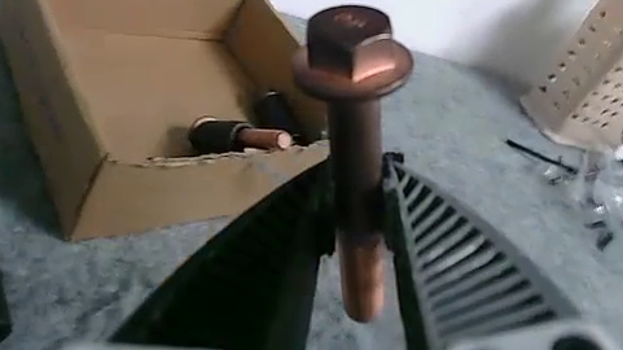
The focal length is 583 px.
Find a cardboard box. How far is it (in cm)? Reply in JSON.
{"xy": [49, 91], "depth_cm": 25.2}
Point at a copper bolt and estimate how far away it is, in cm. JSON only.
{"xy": [355, 82], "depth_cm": 10.8}
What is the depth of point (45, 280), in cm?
22.1
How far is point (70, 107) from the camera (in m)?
0.237
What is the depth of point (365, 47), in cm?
10.6
